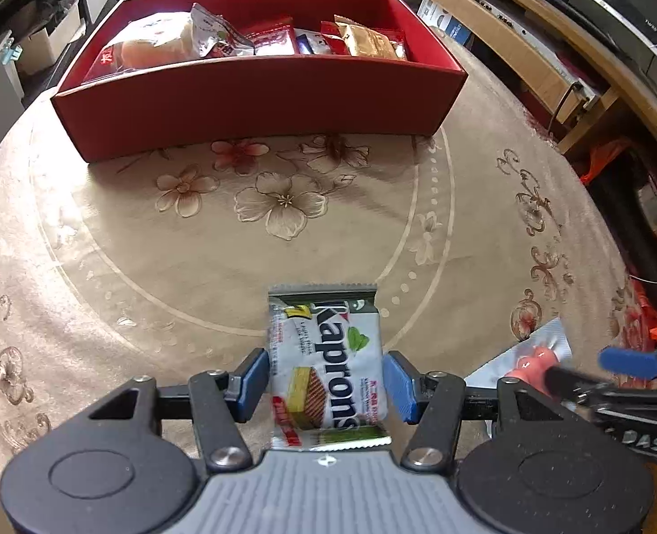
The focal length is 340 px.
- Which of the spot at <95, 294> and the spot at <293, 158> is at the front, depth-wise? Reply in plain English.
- Looks like the spot at <95, 294>.
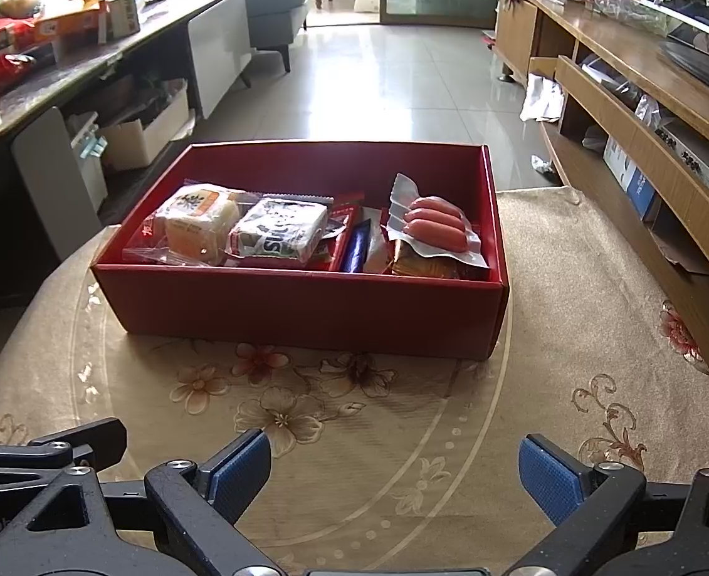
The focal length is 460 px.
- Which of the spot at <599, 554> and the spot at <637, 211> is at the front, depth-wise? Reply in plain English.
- Looks like the spot at <599, 554>.
